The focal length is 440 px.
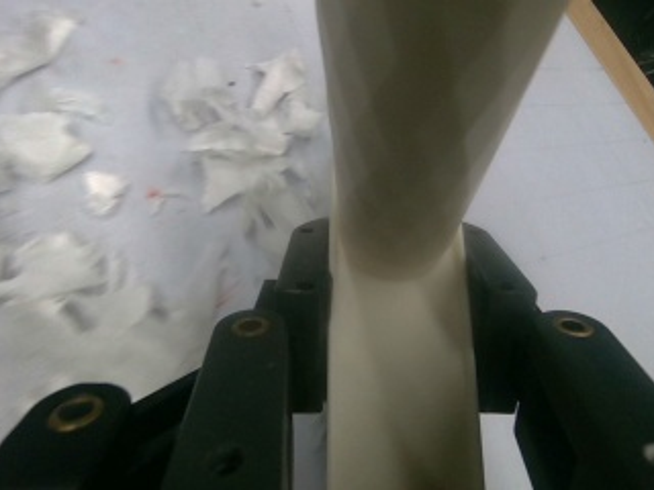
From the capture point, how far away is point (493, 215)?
20.6 cm

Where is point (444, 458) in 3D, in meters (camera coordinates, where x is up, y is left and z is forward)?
(-0.035, -0.019, 0.072)

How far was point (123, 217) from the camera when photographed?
0.485ft

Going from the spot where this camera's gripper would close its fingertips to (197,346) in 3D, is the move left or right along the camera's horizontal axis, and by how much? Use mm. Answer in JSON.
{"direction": "left", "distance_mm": 55}

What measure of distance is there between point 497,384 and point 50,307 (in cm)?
12.1

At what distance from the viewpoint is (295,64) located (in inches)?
8.13

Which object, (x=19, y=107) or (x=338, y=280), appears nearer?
(x=338, y=280)

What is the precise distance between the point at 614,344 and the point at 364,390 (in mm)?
41

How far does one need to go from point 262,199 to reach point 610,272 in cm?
17.7

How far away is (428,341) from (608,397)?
1.27 inches

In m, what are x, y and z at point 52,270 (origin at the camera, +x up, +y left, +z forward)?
(-0.007, 0.080, 0.133)

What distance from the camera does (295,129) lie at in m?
0.189

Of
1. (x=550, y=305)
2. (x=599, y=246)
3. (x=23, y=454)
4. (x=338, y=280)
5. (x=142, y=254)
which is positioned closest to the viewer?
(x=23, y=454)

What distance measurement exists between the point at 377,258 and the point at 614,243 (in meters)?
0.197

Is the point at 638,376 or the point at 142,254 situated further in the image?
the point at 142,254

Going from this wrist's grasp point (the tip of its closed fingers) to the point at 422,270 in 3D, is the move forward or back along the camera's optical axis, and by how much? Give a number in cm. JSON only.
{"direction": "back", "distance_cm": 2.0}

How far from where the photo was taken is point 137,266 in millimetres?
143

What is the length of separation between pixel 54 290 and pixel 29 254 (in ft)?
0.044

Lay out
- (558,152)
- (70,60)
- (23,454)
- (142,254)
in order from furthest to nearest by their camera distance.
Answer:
(558,152), (70,60), (142,254), (23,454)

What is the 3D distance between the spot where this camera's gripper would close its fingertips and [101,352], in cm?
8.4

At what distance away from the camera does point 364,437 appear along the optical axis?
7.5cm

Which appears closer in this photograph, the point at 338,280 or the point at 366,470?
the point at 366,470

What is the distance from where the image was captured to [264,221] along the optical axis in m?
0.165

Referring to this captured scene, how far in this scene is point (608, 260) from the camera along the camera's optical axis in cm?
22.0

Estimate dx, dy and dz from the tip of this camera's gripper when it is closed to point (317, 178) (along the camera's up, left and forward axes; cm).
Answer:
(3.6, 1.8, 7.0)

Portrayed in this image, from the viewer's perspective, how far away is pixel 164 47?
0.185 meters

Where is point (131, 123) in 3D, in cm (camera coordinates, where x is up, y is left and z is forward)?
(4.4, 7.1, 16.5)
